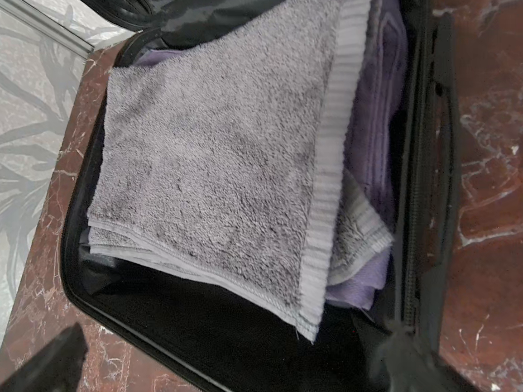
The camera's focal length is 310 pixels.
the lilac towel at (379, 91) relative to gripper:
103 millimeters right, then 37 millimeters up, then 144 millimeters forward
the folded grey terry towel at (216, 156) fingertip range:
178 millimeters
